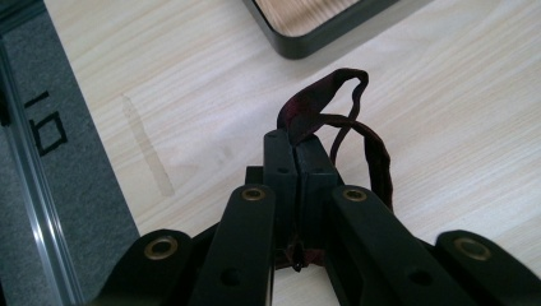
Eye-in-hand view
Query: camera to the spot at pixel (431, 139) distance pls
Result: about 181 mm
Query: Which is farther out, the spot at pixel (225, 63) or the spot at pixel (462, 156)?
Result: the spot at pixel (225, 63)
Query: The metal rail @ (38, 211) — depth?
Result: about 905 mm
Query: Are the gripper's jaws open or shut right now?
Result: The gripper looks closed, with its two jaws pressed together.
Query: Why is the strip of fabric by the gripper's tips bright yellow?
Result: It isn't yellow; the fabric strip is a dark red, almost black.
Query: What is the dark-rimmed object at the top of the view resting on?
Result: A pale wood-grain surface
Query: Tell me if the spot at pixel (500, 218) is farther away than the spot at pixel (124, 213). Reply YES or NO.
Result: NO
